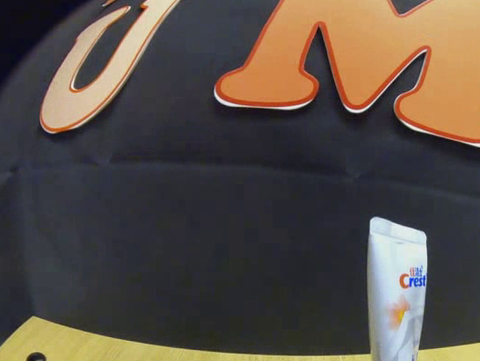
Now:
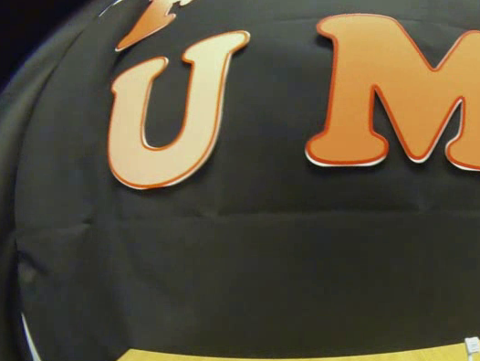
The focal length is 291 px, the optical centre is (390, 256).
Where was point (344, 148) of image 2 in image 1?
[261, 86]
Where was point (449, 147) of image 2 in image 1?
[399, 101]
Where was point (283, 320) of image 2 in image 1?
[169, 302]
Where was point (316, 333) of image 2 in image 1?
[207, 322]
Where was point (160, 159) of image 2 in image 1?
[75, 101]
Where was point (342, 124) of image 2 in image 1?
[267, 60]
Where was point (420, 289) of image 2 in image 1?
[338, 280]
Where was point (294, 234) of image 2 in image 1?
[186, 193]
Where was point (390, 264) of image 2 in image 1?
[300, 244]
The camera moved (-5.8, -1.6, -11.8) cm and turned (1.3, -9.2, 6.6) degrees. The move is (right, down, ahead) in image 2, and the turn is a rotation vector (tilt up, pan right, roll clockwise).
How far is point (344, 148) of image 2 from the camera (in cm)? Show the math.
Match in image 1: (261, 86)
Lens distortion: too large to triangulate
Depth by eye ≈ 41.2 cm
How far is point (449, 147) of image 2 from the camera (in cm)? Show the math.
Match in image 1: (399, 101)
Lens distortion: too large to triangulate
Depth by eye ≈ 43.9 cm
